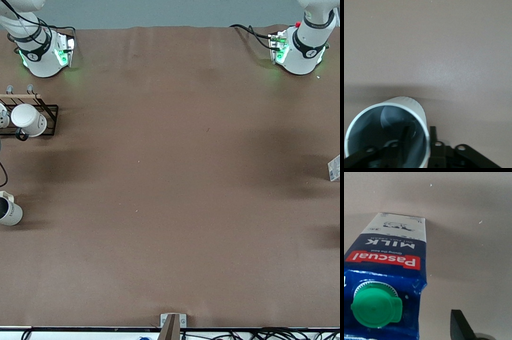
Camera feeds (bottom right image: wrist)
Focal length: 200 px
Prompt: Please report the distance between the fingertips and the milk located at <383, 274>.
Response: Roughly 4.7 cm.

